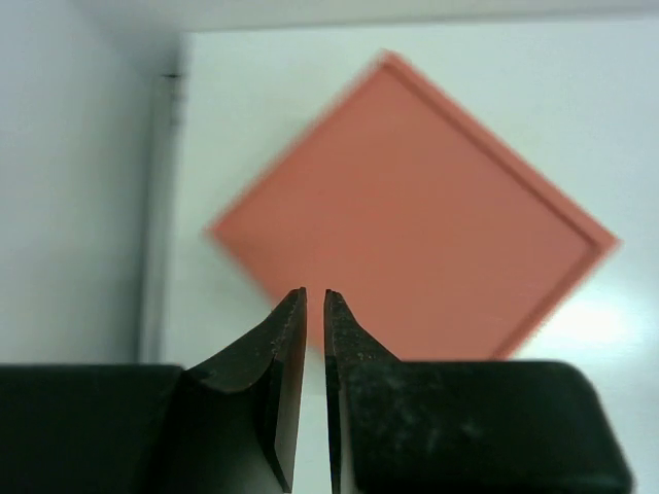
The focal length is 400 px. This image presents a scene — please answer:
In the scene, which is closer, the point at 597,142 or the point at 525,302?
the point at 525,302

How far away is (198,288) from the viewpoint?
16.74 inches

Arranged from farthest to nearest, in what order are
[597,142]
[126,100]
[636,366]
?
[126,100]
[597,142]
[636,366]

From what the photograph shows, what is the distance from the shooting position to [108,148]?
1.544 feet

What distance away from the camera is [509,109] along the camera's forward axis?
420 mm

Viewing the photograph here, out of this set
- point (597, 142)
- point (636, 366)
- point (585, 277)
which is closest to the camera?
point (585, 277)

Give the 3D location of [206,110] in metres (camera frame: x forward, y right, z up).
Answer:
(0.452, -0.143, 0.154)

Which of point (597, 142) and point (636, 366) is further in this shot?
point (597, 142)

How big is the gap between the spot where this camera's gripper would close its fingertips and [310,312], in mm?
119

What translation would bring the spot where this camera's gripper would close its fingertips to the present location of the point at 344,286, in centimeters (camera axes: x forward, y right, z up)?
(11.8, 1.4, -0.7)

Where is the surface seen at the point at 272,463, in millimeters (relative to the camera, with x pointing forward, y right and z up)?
(79, -12, -43)

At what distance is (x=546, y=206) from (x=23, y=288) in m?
0.432

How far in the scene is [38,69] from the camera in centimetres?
37.3

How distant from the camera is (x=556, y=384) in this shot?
3.4cm

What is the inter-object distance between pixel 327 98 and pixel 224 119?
11.7 centimetres

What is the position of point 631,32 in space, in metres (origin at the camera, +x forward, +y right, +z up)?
(0.420, 0.313, 0.226)

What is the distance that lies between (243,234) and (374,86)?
0.461ft

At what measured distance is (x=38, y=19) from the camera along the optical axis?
0.373 metres

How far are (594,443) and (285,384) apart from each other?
77mm

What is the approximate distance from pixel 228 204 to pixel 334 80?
0.585 ft

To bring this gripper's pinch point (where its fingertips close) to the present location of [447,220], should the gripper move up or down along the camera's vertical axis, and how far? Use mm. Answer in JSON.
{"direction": "up", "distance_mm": 36}

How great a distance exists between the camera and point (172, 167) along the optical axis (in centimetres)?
47.2

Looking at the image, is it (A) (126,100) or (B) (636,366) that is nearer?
(B) (636,366)

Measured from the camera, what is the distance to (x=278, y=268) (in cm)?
27.2

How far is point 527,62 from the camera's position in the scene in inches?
16.73

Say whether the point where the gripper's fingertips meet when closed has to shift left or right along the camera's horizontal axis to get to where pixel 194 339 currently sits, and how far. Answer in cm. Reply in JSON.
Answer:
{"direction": "left", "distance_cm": 13.8}

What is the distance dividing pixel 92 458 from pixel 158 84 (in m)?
0.608
